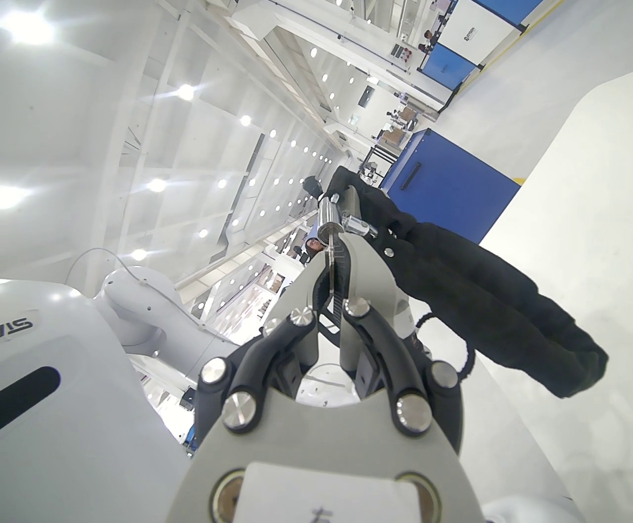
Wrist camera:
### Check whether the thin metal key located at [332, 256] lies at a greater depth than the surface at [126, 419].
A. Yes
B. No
B

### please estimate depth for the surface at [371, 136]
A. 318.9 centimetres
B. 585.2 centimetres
B

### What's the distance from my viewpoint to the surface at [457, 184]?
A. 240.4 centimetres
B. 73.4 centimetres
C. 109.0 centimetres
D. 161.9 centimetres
C

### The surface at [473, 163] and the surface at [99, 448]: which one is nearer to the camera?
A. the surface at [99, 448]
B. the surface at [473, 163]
A

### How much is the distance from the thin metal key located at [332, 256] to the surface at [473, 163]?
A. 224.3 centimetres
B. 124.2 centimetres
B

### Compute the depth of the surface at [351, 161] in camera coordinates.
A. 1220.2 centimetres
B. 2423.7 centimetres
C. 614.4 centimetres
C

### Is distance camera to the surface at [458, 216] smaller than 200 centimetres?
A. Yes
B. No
A

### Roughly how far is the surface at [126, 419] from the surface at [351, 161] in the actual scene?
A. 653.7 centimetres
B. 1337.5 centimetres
A

